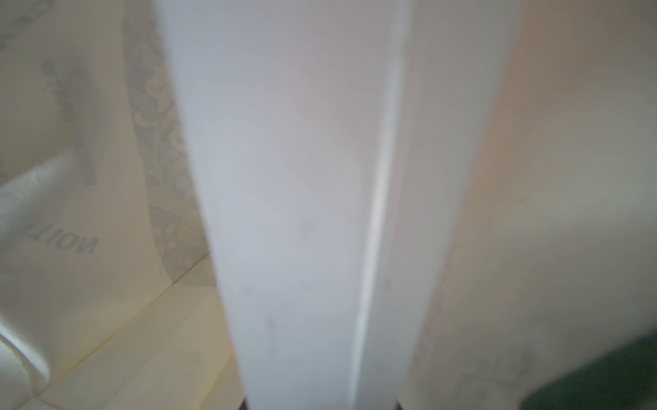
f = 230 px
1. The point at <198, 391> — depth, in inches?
roughly 7.1 in
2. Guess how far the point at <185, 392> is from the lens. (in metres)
roughly 0.176 m
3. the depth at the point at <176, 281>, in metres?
roughly 0.248 m
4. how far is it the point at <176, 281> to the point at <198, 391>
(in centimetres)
roughly 11.0 cm
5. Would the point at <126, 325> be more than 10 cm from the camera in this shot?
yes
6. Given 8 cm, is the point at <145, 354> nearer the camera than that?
no
